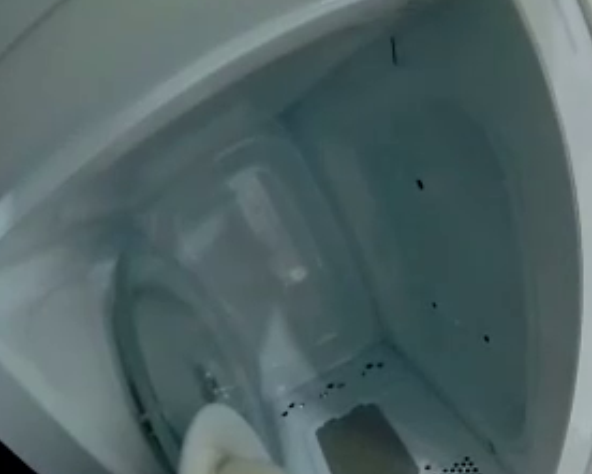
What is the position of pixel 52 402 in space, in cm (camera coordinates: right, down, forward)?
(-7.6, 4.9, 7.4)

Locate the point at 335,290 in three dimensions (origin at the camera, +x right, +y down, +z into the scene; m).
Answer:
(0.046, 0.059, 0.383)

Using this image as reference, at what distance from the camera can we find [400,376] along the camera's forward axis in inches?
13.45

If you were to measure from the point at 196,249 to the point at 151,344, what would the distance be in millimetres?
176

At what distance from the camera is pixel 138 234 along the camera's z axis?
270mm

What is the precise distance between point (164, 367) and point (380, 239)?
22.0 centimetres

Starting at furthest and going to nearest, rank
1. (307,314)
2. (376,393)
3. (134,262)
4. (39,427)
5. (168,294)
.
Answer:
(307,314) → (376,393) → (168,294) → (134,262) → (39,427)

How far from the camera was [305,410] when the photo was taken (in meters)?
0.34

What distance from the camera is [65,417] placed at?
0.246ft

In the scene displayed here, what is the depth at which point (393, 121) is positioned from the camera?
20.8 cm

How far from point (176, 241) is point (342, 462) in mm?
270

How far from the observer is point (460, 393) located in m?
0.26

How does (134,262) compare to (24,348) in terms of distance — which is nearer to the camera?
(24,348)

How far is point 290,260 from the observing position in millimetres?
368

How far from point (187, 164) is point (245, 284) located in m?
0.14

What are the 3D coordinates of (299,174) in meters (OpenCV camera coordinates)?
(0.004, -0.062, 0.347)

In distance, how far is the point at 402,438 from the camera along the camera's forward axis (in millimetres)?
262

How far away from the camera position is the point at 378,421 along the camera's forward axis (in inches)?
11.49

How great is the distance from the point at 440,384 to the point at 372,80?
0.838 feet

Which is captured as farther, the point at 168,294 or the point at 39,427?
the point at 168,294

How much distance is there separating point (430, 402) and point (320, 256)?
0.19 meters

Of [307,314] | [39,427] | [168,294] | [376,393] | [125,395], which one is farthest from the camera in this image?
[307,314]

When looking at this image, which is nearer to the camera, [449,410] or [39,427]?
[39,427]
